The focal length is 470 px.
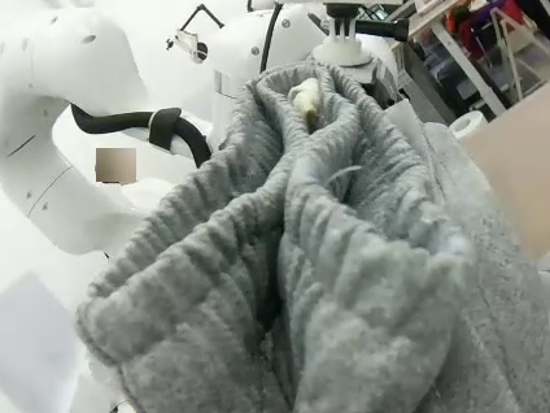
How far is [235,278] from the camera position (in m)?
0.09

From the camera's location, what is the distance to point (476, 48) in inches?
118.58

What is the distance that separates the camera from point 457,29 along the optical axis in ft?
9.99

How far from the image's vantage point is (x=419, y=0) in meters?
2.13

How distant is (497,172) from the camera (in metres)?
0.55

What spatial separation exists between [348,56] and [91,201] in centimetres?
52.0

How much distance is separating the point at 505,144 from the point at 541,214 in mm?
192

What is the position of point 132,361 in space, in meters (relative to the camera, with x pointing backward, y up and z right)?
(-0.080, -0.028, -0.026)

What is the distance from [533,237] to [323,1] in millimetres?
300

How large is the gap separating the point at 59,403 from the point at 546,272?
0.84 metres

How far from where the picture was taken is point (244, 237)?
97 mm

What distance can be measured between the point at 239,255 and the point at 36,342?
998 mm

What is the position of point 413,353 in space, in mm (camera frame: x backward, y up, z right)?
(-72, -24, 22)

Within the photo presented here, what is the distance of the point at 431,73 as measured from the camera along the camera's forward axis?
3.19 m

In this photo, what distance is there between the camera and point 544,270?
1.187 feet

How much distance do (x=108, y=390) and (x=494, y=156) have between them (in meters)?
0.90

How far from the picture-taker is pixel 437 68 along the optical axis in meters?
3.19

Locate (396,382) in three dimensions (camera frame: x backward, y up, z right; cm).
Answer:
(-7.1, -2.9, 2.0)
